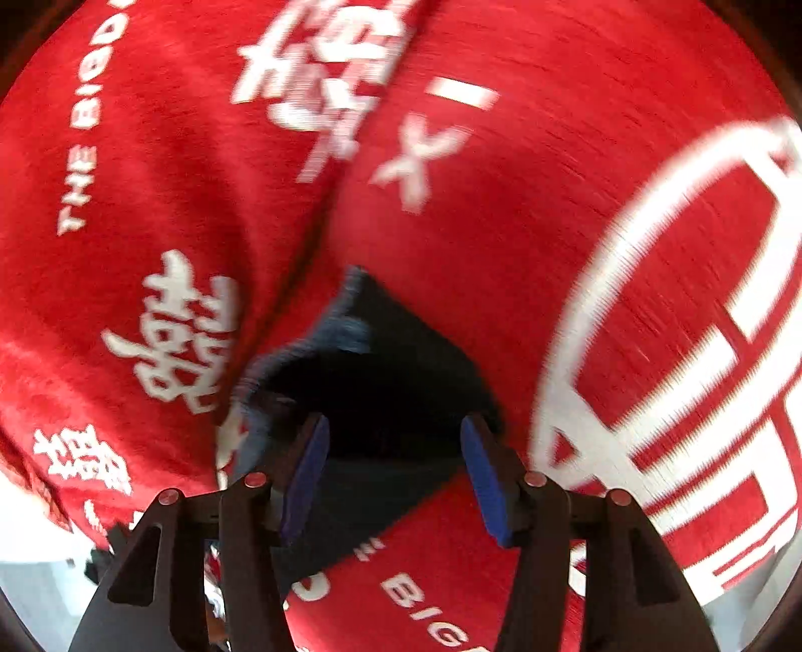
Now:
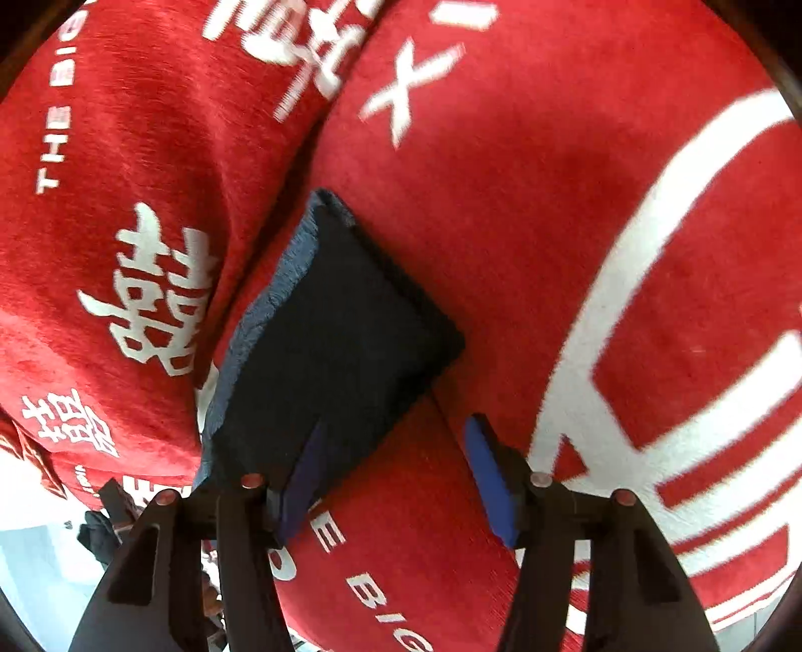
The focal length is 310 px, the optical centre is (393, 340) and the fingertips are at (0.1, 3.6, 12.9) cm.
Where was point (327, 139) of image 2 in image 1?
[346, 201]
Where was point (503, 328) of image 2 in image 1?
[503, 347]
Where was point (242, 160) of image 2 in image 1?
[270, 217]
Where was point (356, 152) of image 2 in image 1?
[374, 214]
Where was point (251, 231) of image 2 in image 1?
[278, 282]
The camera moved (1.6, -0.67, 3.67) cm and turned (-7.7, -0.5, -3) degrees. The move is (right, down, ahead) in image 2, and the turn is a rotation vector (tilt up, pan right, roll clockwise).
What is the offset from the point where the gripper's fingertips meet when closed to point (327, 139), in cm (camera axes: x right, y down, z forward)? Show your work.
Match in image 1: (346, 201)
Lens distortion: too large to triangulate
Depth ≈ 18.1 cm
Right of the camera ≈ -4.7 cm
Down from the camera ≈ -14.2 cm
Offset = (right, down, depth) - fingertips = (-4.7, -14.2, 18.1) - (0.1, 3.6, 12.9) = (-4.8, -17.8, 5.2) cm
If I closed now, would that point be between the fingertips? no
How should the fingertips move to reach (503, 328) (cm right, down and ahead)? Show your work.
Match in image 1: (503, 347)
Lens distortion: too large to triangulate
Depth ≈ 11.4 cm
Right of the camera ≈ 4.2 cm
Down from the camera ≈ -0.5 cm
Offset = (right, down, depth) - fingertips = (4.2, -0.5, 11.4) - (0.1, 3.6, 12.9) = (4.1, -4.1, -1.5) cm
If I closed now, would that point be between the fingertips? no
